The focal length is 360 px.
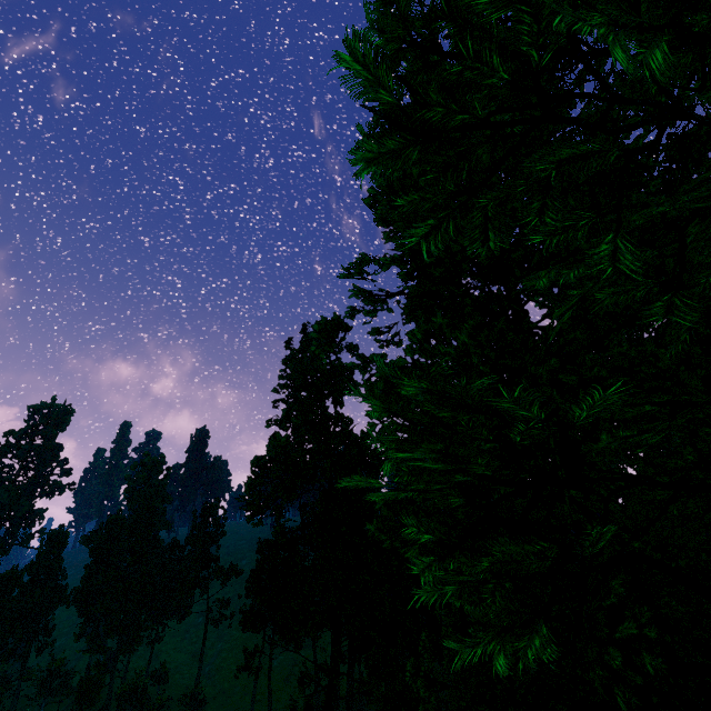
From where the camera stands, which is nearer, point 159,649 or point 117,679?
point 117,679

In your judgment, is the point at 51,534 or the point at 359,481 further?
the point at 51,534

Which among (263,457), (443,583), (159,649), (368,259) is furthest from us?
(159,649)

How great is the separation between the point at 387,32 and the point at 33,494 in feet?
359

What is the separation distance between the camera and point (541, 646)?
2.20m

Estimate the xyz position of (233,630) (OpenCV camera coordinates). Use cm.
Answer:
(-2690, 6081, 7862)

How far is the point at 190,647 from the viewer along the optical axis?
248 feet

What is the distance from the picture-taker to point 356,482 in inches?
118

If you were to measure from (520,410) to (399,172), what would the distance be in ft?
6.03

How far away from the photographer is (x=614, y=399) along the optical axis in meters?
1.80

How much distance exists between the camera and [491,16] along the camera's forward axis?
6.98ft

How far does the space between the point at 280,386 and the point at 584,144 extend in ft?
148

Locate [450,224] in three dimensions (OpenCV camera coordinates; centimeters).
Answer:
(59, -81, 220)

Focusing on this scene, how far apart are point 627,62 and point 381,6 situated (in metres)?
11.7

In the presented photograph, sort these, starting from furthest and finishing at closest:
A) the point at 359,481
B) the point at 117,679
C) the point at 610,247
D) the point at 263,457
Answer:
the point at 117,679
the point at 263,457
the point at 359,481
the point at 610,247

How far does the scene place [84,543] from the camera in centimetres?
6925

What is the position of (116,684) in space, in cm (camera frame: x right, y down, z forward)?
(-4415, 6075, 6556)

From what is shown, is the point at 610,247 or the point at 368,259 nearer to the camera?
the point at 610,247

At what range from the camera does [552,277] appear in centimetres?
332

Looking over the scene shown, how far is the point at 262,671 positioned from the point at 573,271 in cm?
8710

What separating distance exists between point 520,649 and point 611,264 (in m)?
2.33

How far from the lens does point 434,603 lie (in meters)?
9.62

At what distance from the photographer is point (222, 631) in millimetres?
79125
